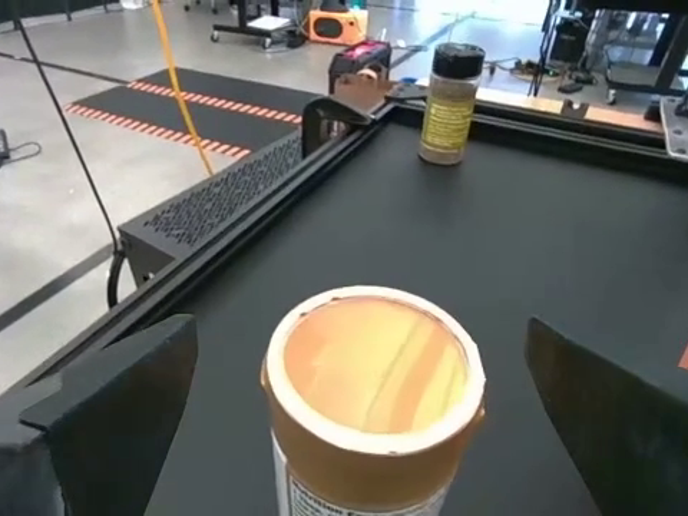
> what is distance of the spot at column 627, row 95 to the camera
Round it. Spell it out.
three hundred fourteen centimetres
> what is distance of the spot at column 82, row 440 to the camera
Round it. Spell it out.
six centimetres
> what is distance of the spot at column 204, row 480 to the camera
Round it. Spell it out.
twenty-one centimetres
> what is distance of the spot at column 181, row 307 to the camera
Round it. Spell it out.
twenty-nine centimetres
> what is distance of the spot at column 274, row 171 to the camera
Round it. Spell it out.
one hundred one centimetres
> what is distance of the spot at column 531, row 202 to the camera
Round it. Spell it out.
forty-two centimetres
